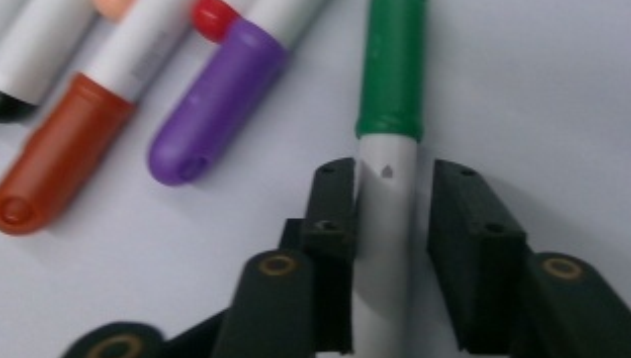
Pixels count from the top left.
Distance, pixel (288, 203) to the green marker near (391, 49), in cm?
About 5.0cm apart.
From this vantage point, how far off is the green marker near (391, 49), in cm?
Roughly 10.6cm from the viewpoint.
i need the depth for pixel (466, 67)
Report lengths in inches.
About 4.7in.
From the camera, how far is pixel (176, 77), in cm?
Maybe 13.4cm.
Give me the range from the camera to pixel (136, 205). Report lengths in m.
0.132m from the camera.
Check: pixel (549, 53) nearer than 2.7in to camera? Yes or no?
No.
